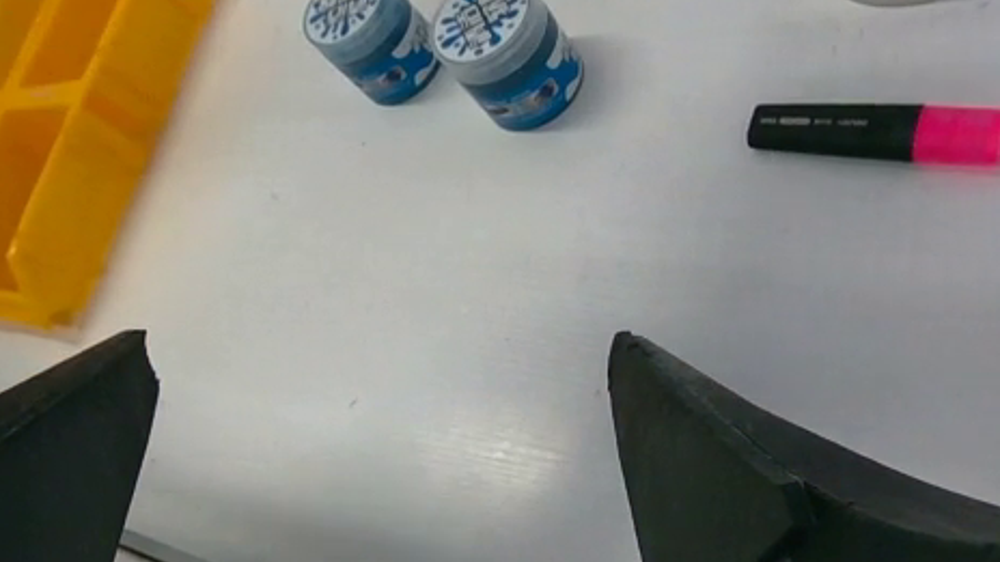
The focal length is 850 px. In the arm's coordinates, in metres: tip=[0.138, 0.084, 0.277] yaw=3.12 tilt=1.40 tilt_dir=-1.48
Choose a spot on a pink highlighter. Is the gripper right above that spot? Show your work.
Pink highlighter: at (932, 134)
Going straight down, the gripper lands at: (755, 554)
Error right in the image ≈ 0.107 m
Error up in the image ≈ 0.161 m
Image right, in the arm's axes = (cos(yaw), sin(yaw)) = (cos(3.12), sin(3.12)) = (-1.000, 0.022)
Image up, in the arm's axes = (-sin(yaw), cos(yaw)) = (-0.022, -1.000)
Move = error right × image right + error up × image up = 0.107 × (-1.000, 0.022) + 0.161 × (-0.022, -1.000) = (-0.111, -0.159) m
Goal = tip + move = (0.138, 0.084) + (-0.111, -0.159) = (0.027, -0.075) m
Distance to move = √((-0.111)² + (-0.159)²) = 0.194 m
Lined up (within 0.02 m)? 0.194 ≥ 0.02, so no
